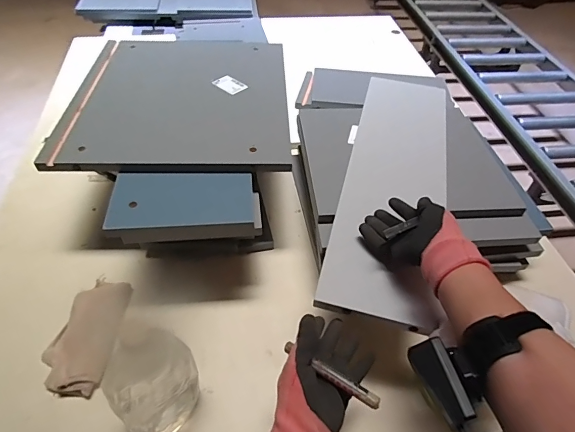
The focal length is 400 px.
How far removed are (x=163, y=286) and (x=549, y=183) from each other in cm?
164.4

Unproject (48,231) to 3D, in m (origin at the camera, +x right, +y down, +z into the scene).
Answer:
(-0.452, 0.029, 0.750)

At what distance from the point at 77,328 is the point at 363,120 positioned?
1.943 feet

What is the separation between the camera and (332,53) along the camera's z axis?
1.30m

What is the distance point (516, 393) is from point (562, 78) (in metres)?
2.61

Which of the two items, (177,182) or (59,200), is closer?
(177,182)

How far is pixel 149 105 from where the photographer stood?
2.296 ft

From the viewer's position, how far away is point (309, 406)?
0.37m

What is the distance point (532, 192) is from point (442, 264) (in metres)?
1.62

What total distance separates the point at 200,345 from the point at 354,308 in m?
0.24

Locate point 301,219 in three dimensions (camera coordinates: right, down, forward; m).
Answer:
(0.027, 0.006, 0.766)

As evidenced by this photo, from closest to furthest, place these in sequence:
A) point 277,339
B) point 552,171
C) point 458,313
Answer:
point 458,313 < point 277,339 < point 552,171

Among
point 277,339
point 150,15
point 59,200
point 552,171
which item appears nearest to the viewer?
point 277,339

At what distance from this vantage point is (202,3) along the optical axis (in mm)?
2215

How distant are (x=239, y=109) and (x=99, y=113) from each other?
23.6 centimetres

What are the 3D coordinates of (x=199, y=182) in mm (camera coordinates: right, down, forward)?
(-149, -57, 673)

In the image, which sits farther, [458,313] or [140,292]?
[140,292]

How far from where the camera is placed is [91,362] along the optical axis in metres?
0.54

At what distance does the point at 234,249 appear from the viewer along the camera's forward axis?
0.67 meters

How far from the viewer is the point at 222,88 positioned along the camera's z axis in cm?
74.1

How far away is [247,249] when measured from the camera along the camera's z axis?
70.4 cm

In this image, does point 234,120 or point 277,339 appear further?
point 234,120

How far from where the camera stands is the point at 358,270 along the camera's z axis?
519 mm
